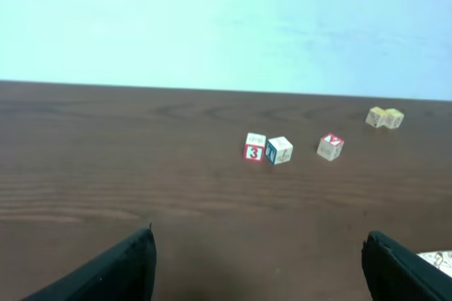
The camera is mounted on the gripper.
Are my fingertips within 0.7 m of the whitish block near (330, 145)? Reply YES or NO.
YES
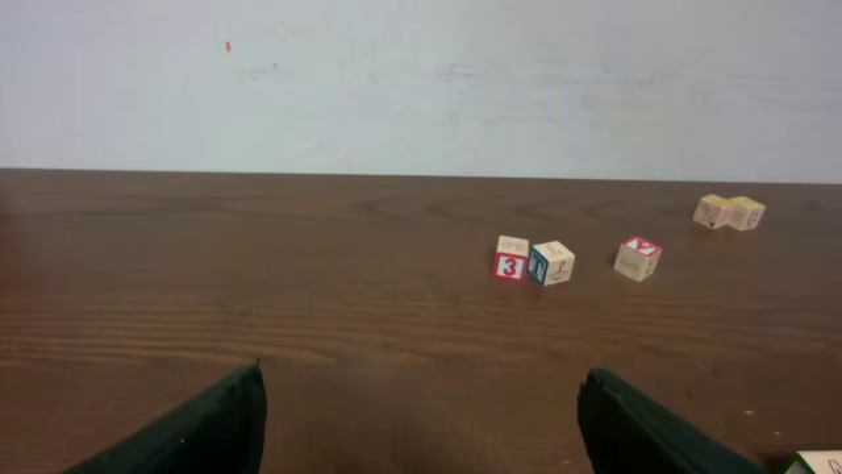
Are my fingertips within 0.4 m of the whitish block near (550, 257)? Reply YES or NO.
YES
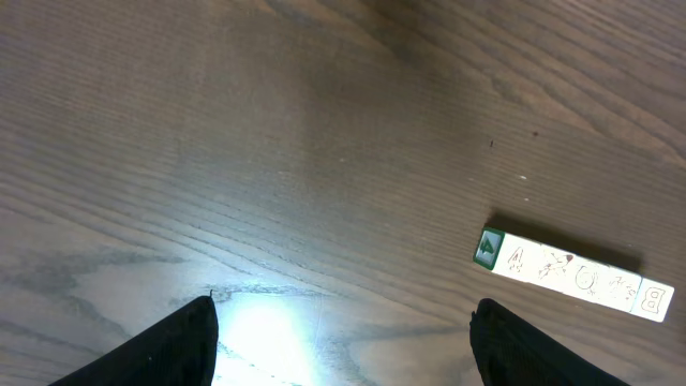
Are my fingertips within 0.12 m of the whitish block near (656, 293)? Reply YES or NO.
NO
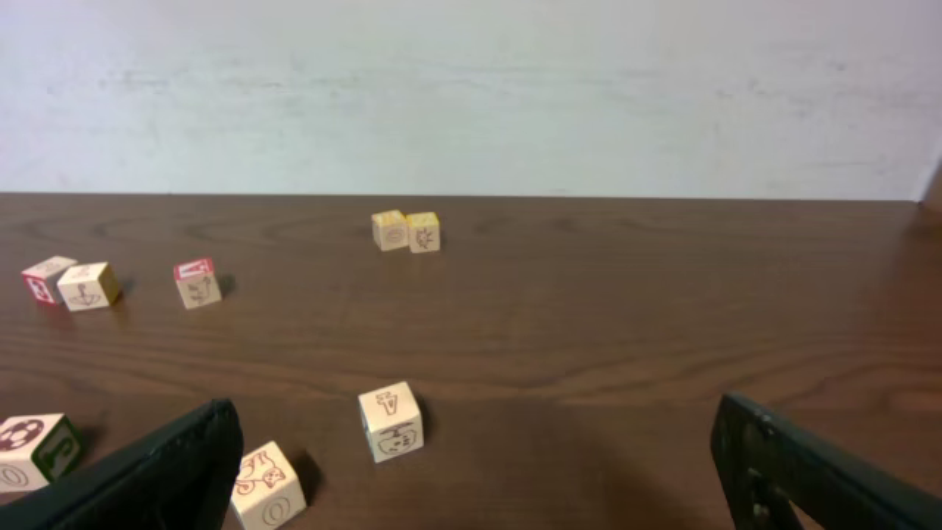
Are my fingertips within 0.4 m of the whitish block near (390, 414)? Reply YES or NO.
YES
